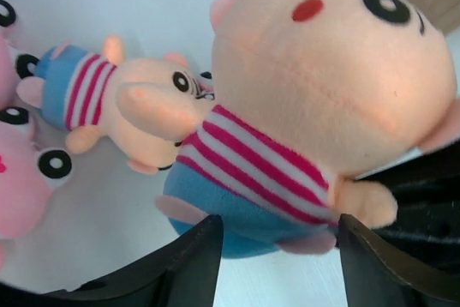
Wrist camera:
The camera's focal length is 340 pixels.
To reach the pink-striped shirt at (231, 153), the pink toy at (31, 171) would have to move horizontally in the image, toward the right.
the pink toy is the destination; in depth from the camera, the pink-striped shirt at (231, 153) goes farther
